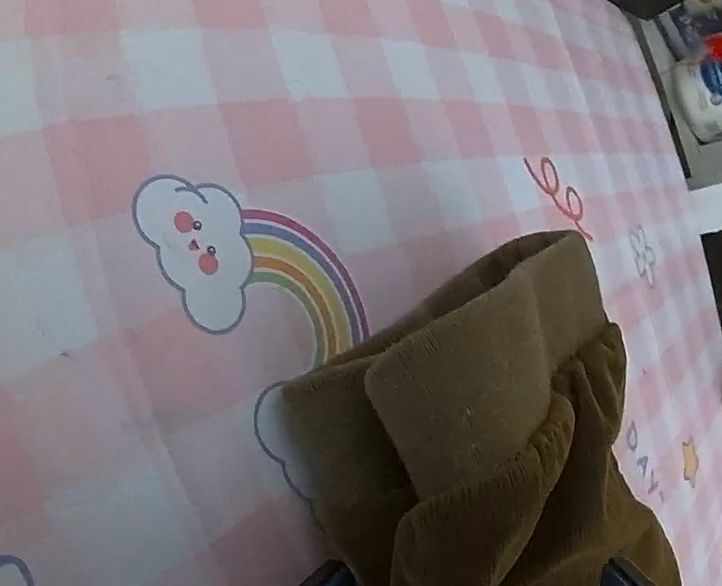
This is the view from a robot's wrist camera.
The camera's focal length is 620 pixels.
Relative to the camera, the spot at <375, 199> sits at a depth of 0.202 m.
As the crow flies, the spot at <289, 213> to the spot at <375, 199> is 0.037 m.
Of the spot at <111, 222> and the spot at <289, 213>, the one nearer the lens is the spot at <111, 222>.
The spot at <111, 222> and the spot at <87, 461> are 0.054 m apart.
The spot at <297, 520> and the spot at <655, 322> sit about 0.287 m from each other.
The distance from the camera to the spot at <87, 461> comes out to 0.121 m.
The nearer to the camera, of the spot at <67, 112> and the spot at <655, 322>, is the spot at <67, 112>.
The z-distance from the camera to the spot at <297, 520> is 0.153 m.
